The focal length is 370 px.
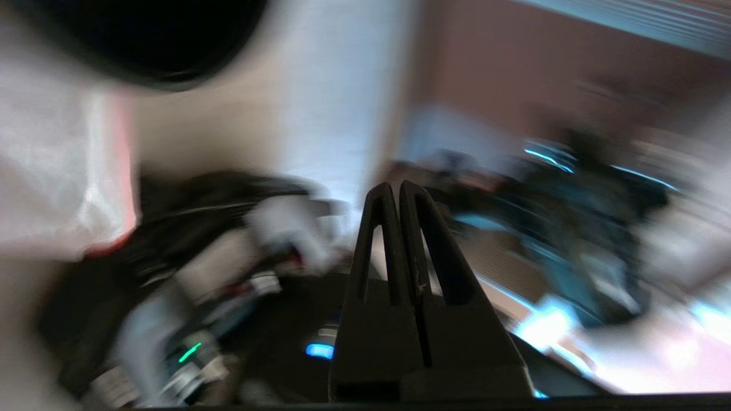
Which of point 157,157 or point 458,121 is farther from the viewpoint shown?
point 458,121

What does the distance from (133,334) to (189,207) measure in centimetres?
17.1

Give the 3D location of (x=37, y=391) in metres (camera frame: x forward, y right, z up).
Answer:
(0.644, -0.560, -0.315)

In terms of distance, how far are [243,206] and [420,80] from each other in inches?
35.94

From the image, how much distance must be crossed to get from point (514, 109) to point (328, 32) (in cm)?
57.5

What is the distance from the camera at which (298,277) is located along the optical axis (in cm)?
58.9

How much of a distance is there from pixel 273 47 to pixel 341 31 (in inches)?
8.73

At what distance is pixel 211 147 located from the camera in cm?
74.9

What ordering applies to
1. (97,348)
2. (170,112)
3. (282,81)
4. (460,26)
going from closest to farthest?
(97,348)
(170,112)
(282,81)
(460,26)

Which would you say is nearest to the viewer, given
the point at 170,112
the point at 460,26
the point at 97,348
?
the point at 97,348

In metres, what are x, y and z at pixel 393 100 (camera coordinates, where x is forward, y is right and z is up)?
(1.264, 0.105, 0.369)

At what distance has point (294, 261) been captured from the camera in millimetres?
621

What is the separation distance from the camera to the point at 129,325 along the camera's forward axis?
1.465 feet

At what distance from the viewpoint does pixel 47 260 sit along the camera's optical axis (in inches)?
22.12

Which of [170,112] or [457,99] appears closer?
[170,112]

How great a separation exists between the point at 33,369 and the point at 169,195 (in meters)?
0.40

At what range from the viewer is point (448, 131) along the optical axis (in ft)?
4.17

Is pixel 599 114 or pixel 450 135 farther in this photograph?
pixel 450 135

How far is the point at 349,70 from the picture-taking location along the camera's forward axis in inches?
39.97

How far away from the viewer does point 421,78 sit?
123.4 cm

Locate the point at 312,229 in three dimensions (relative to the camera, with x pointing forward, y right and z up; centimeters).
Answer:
(63.6, -8.6, -3.5)

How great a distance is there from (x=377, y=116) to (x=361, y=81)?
0.17 metres

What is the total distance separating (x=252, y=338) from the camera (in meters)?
0.51
